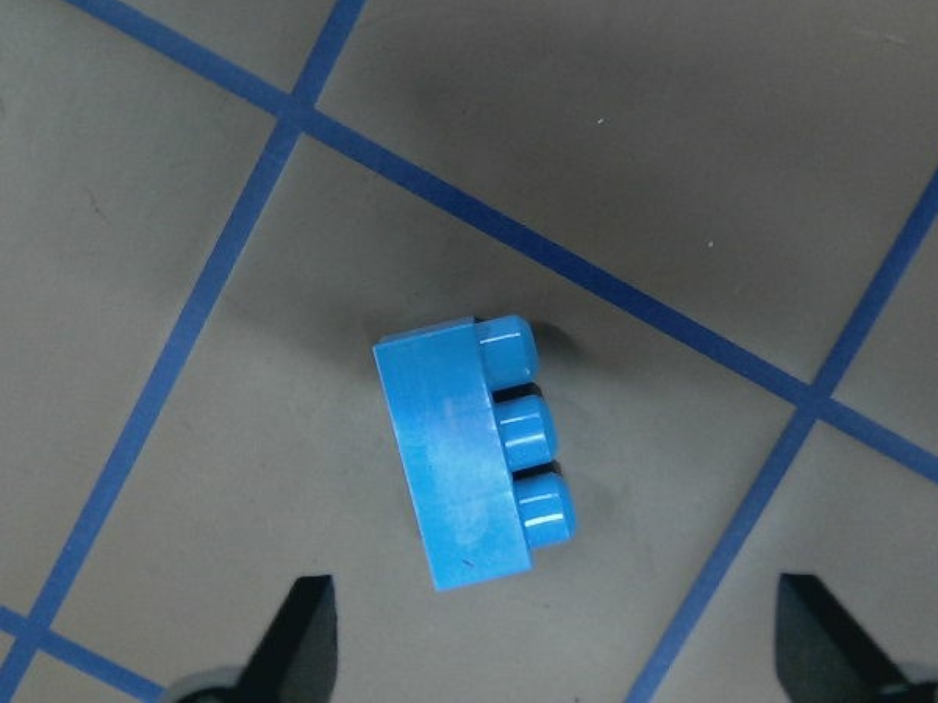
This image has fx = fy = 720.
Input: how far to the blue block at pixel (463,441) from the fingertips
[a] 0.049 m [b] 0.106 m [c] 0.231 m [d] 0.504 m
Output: b
